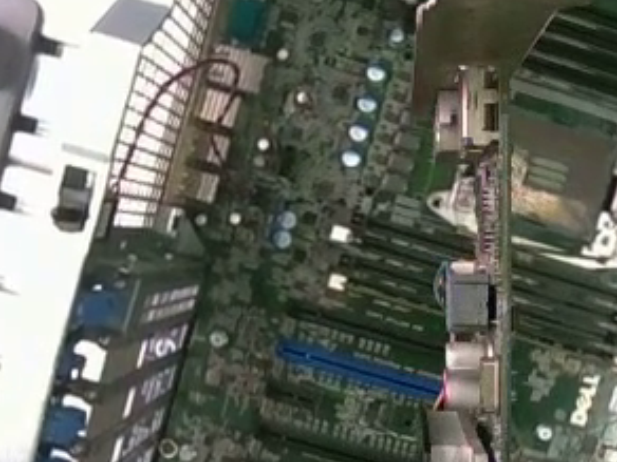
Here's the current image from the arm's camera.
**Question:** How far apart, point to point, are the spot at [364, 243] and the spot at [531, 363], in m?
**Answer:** ~0.099 meters.

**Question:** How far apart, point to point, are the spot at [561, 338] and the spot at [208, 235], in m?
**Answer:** ~0.176 meters.

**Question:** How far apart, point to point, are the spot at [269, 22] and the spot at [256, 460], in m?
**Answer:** ~0.209 meters.

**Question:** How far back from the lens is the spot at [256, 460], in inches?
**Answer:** ~15.9 inches.

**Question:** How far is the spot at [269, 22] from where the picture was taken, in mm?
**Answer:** ~406 millimeters.

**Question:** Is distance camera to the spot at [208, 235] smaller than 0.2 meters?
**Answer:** No.

